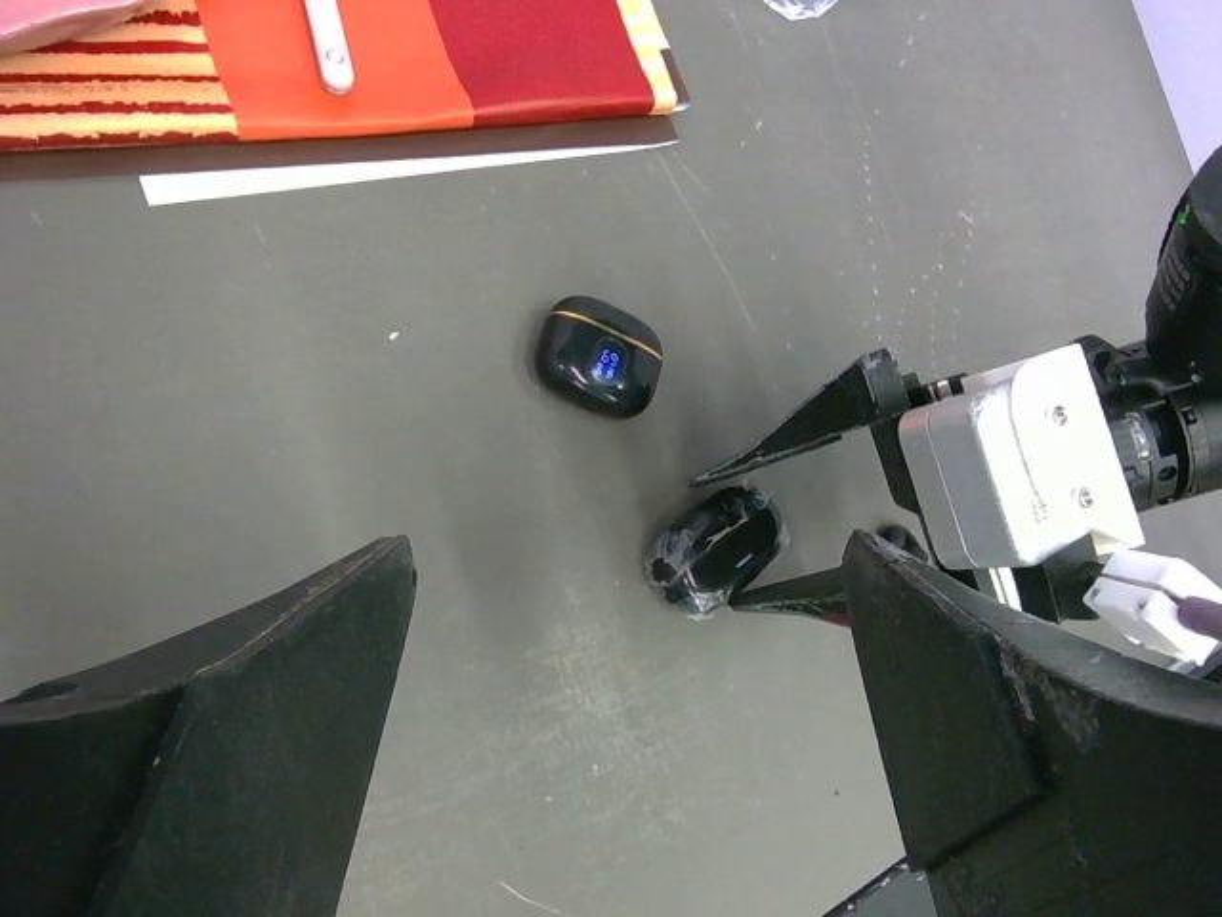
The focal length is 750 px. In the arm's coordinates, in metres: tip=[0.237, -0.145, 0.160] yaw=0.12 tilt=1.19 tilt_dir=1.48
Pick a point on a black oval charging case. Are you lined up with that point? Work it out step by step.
Black oval charging case: pixel (596, 354)
Where the gripper would land if it went straight down: (447, 606)
Offset right in the picture ≈ 0.047 m
Offset up in the picture ≈ 0.100 m
Picture right, in the arm's axes = (cos(yaw), sin(yaw)) = (cos(0.12), sin(0.12)) = (0.993, 0.120)
Picture up, in the arm's axes = (-sin(yaw), cos(yaw)) = (-0.120, 0.993)
Move = offset right × picture right + offset up × picture up = 0.047 × (0.993, 0.120) + 0.100 × (-0.120, 0.993) = (0.035, 0.105) m
Target = tip + move = (0.237, -0.145) + (0.035, 0.105) = (0.272, -0.040) m
Length of the move = √(0.035² + 0.105²) = 0.111 m
Lined up (within 0.02 m)? 0.111 ≥ 0.02, so no
